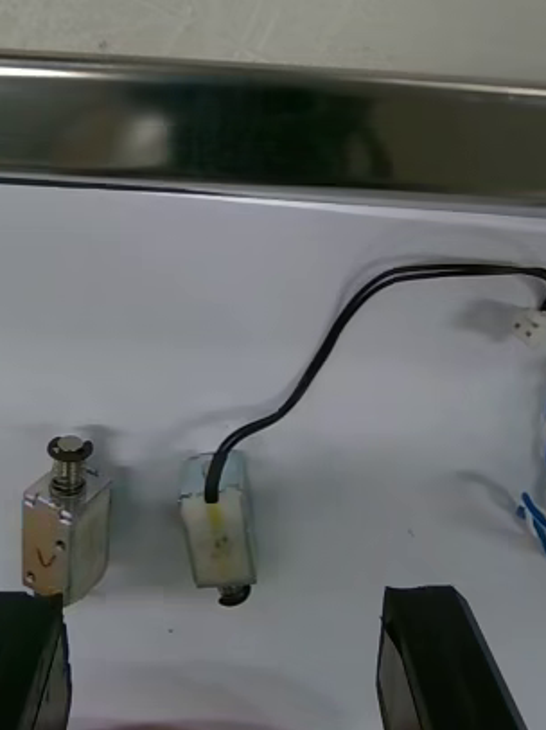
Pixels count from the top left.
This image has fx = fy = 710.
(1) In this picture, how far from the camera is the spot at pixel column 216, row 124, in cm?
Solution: Around 6.9 centimeters.
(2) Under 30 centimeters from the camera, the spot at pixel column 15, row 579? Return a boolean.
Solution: True
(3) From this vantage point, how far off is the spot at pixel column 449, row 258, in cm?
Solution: Maybe 10.7 centimeters.
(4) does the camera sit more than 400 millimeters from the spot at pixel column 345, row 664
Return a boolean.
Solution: False
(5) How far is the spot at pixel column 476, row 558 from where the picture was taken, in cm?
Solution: 13.9 centimeters from the camera.
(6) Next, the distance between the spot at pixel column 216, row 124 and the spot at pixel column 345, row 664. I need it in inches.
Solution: It comes to 4.7 inches.
